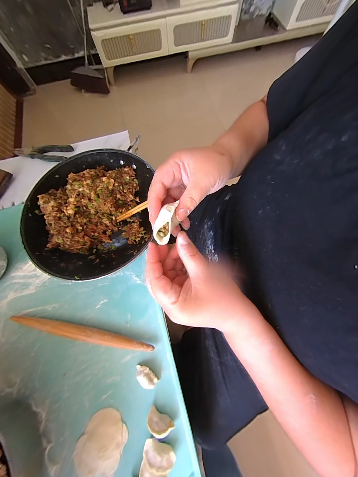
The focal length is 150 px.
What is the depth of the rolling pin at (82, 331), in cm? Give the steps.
Edge pixels: (10, 318), (154, 348)
True size ≈ 31.6 cm
Apparent size = sqrt((154 - 10)^2 + (348 - 318)^2) = 147 px
Depth = focal length * true size / apparent size = 150 * 31.6 / 147 = 32.2 cm
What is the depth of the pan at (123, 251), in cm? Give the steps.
Edge pixels: (21, 238), (150, 238)
True size ≈ 31.6 cm
Apparent size = 150 - 21 = 129 px
Depth = focal length * true size / apparent size = 150 * 31.6 / 129 = 36.7 cm
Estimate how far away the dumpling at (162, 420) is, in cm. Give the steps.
Edge pixels: (150, 407), (173, 429)
True size ≈ 5.7 cm
Apparent size = sqrt((173 - 150)^2 + (429 - 407)^2) = 32 px
Depth = focal length * true size / apparent size = 150 * 5.7 / 32 = 26.7 cm
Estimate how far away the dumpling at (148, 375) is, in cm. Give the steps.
Edge pixels: (136, 366), (154, 387)
True size ≈ 5.5 cm
Apparent size = sqrt((154 - 136)^2 + (387 - 366)^2) = 28 px
Depth = focal length * true size / apparent size = 150 * 5.5 / 28 = 29.5 cm
